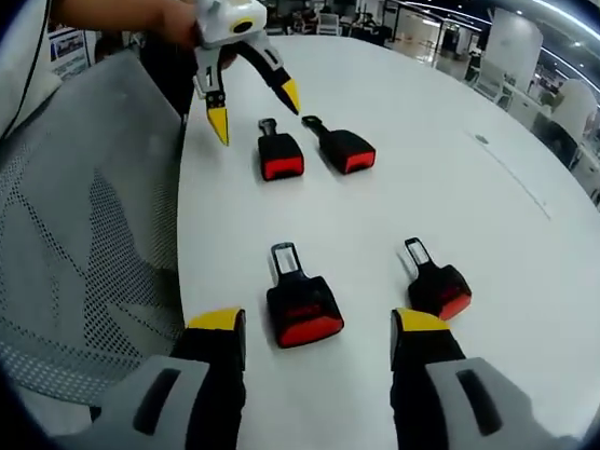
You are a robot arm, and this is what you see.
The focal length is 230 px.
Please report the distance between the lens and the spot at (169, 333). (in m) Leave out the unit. 0.169
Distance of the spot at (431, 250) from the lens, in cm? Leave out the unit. 21.7
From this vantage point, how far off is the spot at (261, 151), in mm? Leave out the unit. 265
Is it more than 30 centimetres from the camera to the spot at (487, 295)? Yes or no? no
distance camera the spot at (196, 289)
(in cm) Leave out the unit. 18.2
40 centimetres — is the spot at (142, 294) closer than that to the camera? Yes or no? yes
